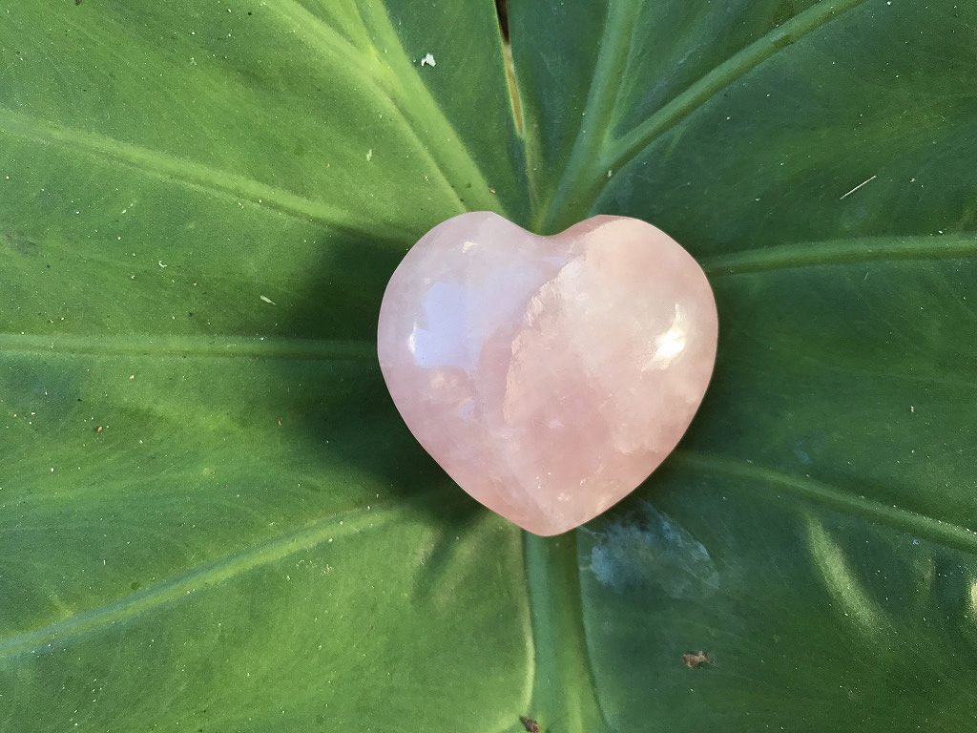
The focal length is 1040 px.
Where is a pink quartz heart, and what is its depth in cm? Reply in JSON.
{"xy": [547, 359], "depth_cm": 20.9}
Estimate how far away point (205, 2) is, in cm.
21.8
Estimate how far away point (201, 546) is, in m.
0.226
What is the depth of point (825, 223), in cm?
22.3
